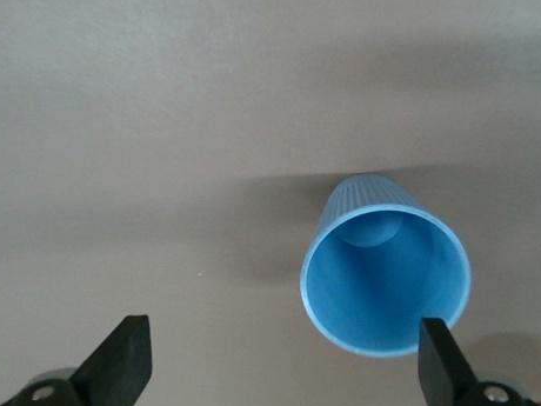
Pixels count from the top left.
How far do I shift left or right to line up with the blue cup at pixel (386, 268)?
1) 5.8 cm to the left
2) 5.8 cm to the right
2)
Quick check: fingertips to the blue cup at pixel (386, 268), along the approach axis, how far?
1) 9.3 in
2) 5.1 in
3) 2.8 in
2)
